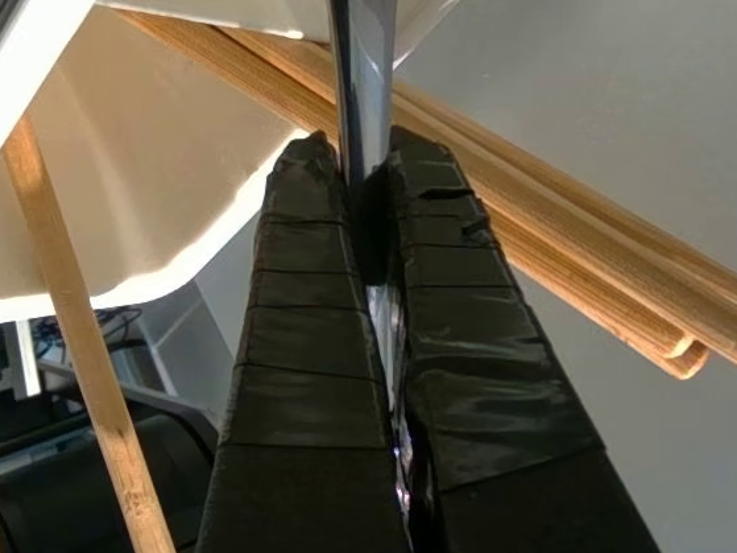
Pick the farther one: the point at (110, 535) or the point at (206, 122).
The point at (110, 535)
Find the distance between the point at (185, 438) and the camera.
53.2 cm
how far between the point at (123, 252) and the point at (34, 440)
48.5 cm
What's the as-the-crow-flies distance from the point at (252, 160) to the point at (67, 260)?
4.1 cm
The point at (252, 160) — depth?
16.5 cm
Depth of the point at (123, 252) from the viewer?
18.1 cm
